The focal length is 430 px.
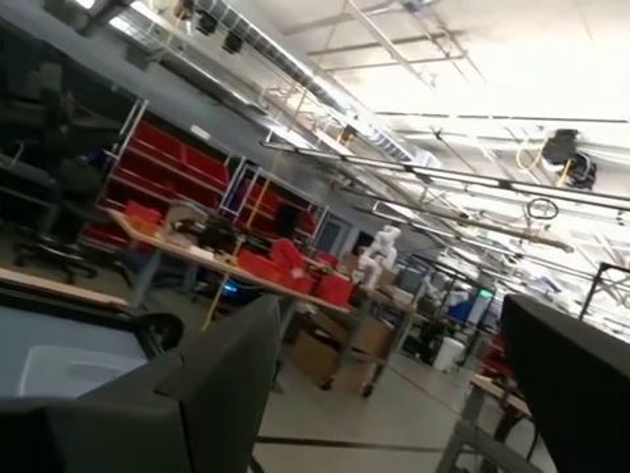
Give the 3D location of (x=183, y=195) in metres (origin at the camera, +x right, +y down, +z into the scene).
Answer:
(-1.190, -0.377, 3.979)

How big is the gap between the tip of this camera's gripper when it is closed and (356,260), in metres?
3.382

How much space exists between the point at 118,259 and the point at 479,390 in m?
2.543

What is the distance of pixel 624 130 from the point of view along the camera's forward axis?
9.820 ft

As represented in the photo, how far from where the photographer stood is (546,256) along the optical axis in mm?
4234

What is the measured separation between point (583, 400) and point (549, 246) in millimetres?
4747

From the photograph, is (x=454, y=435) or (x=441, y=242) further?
(x=441, y=242)

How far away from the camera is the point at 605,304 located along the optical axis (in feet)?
9.925

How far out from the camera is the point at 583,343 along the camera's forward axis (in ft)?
0.236

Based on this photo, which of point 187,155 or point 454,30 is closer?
point 454,30

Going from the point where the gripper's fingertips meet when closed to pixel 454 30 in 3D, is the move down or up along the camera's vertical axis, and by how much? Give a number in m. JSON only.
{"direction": "up", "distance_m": 1.460}

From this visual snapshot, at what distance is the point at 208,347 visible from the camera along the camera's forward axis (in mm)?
75

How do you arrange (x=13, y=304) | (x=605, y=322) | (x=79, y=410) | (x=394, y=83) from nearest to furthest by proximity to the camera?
(x=79, y=410) → (x=13, y=304) → (x=605, y=322) → (x=394, y=83)

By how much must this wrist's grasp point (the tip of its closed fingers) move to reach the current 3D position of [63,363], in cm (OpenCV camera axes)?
(-26.6, 10.6, 32.8)

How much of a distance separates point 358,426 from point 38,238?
2794 mm

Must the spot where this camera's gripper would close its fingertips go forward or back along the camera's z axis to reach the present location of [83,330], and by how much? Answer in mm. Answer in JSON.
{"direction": "forward", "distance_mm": 593}

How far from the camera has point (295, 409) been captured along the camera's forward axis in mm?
2761

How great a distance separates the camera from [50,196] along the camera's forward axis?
3.379 metres

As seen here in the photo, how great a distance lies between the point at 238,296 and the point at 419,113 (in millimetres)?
2502

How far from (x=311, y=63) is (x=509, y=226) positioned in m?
2.626

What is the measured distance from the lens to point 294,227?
430.2 centimetres

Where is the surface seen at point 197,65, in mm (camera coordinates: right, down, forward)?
(-1098, -1620, 4103)

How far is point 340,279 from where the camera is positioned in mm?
3052

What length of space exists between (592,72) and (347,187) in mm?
2702

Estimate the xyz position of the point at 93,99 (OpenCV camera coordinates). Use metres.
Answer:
(-1.856, -1.159, 3.727)

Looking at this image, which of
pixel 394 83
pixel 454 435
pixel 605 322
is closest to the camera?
pixel 454 435
